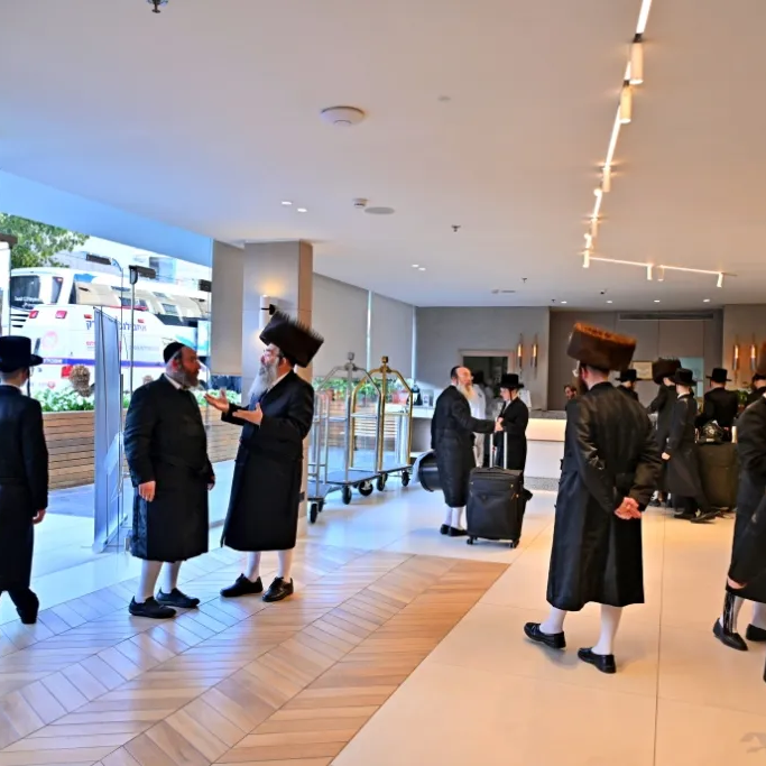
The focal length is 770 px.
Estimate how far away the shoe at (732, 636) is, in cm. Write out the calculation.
Edges: (713, 625), (747, 650)
Actual size across the line of sight ≈ 26.3 cm
Size in the image = √((747 − 713)² + (650 − 625)²) = 42 px
Depth = focal length × actual size / size in the image = 770 × 26.3 / 42 = 482.2 cm
